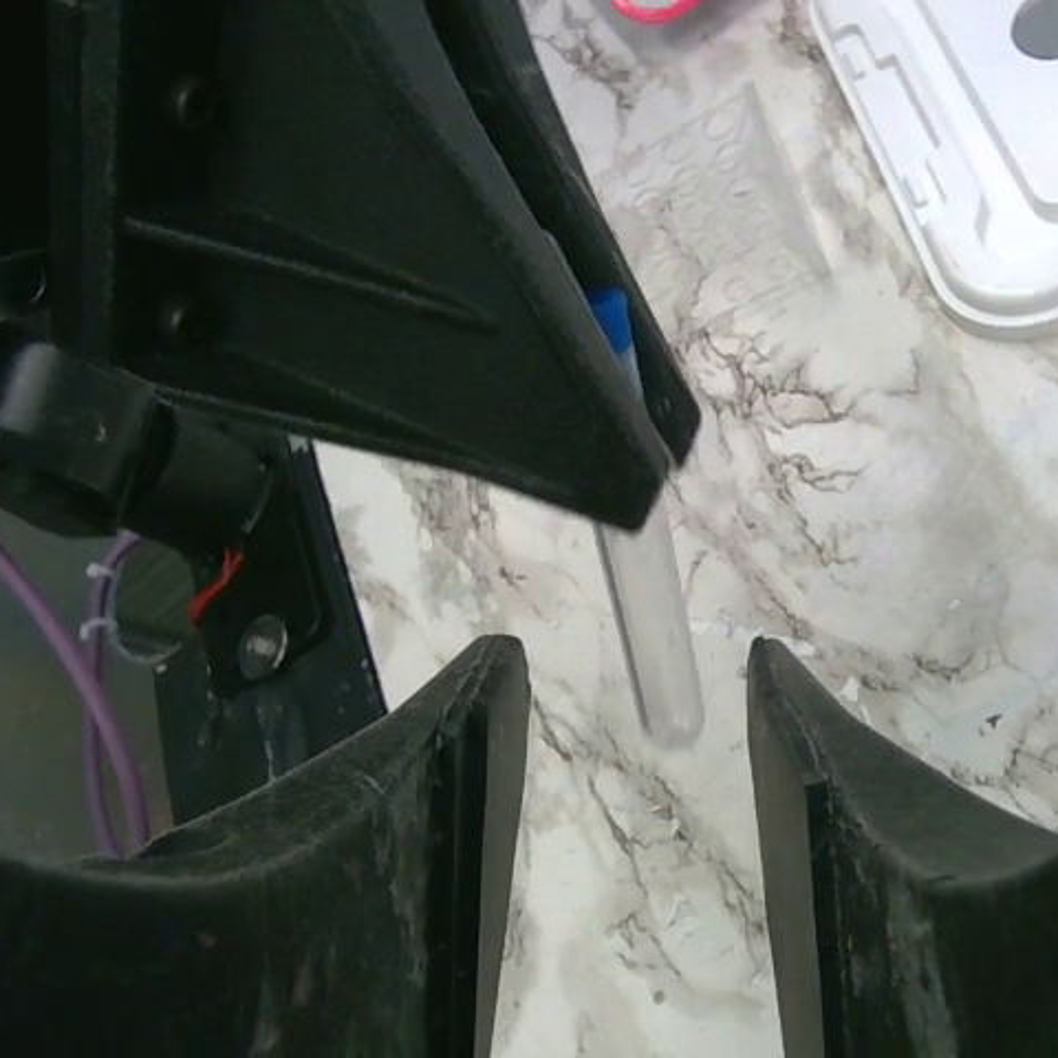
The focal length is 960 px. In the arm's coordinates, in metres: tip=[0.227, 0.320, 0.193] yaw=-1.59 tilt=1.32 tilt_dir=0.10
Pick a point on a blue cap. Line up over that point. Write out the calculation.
Blue cap: at (607, 298)
Spot straight below the gripper: (907, 802)
Error right in the image: about 0.009 m, after correcting for the viewing angle (in raw pixels, the point is left of the landing spot)
Error up in the image: about 0.047 m
Image right, in the arm's axes = (cos(yaw), sin(yaw)) = (cos(-1.59), sin(-1.59)) = (-0.019, -1.000)
Image up, in the arm's axes = (-sin(yaw), cos(yaw)) = (1.000, -0.019)
Move = error right * image right + error up * image up = 0.009 * (-0.019, -1.000) + 0.047 * (1.000, -0.019) = (0.047, -0.010) m
New position = tip + move = (0.227, 0.320) + (0.047, -0.010) = (0.274, 0.310) m
Length of the move = sqrt(0.047^2 + (-0.010)^2) = 0.048 m
Lined up already (within 0.02 m)? 0.048 >= 0.02, so no
